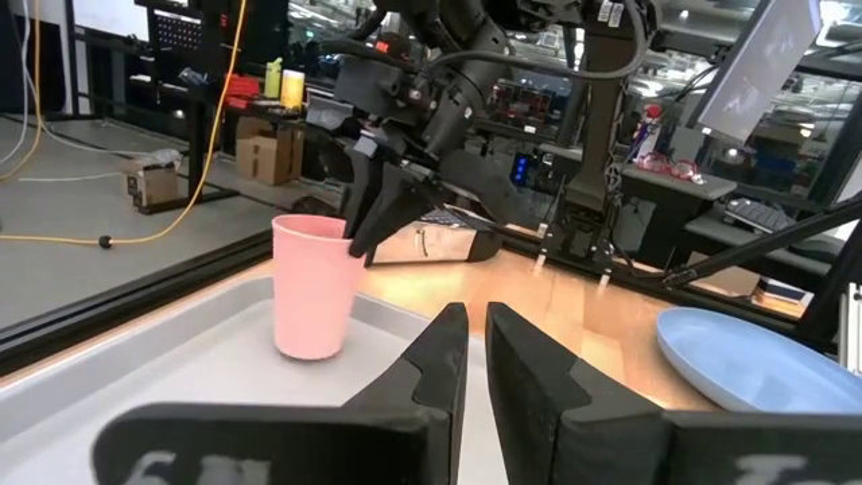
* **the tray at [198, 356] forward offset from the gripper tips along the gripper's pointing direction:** 0.19 m.
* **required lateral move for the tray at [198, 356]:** Left.
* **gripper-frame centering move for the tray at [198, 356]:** 0.20 m to the left; 0.14 m down.
